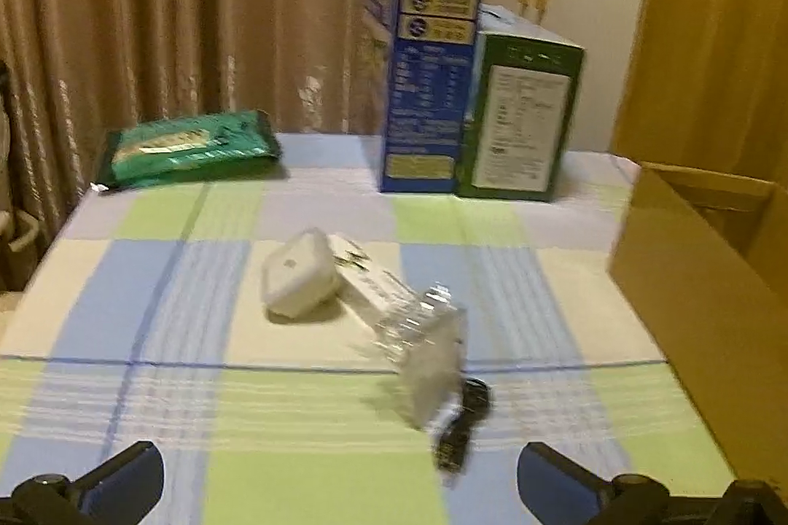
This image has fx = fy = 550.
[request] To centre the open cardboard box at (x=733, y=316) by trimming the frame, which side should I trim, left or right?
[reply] Left.
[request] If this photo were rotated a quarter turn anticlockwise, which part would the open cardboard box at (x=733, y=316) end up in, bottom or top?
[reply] Top.
